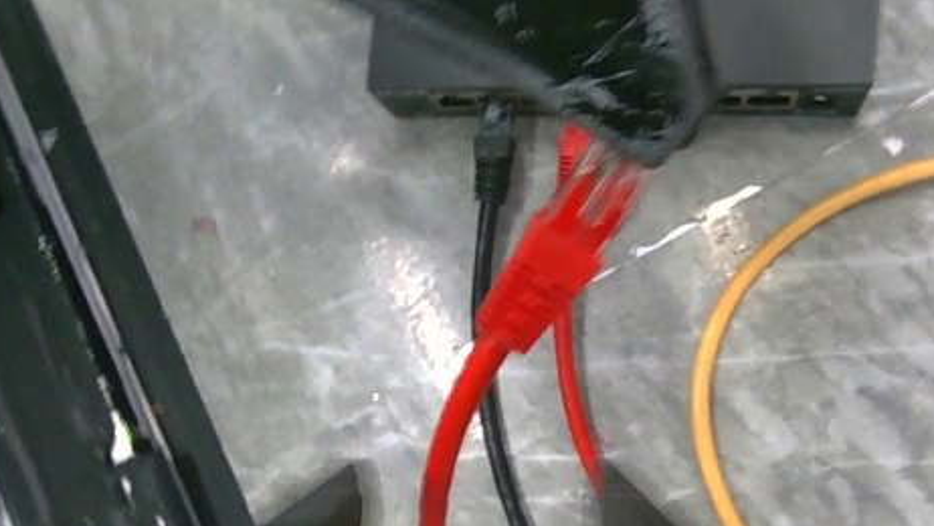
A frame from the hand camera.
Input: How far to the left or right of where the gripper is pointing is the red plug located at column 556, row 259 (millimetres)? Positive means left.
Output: -15
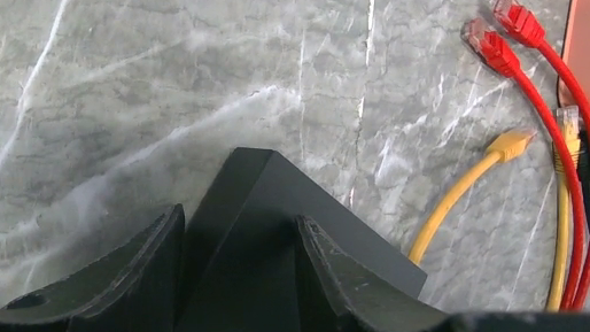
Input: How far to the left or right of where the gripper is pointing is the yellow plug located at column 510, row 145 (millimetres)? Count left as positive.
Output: -146
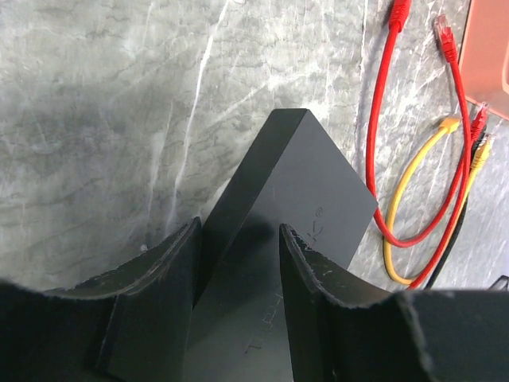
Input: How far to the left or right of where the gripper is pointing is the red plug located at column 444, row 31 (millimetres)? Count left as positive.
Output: -169
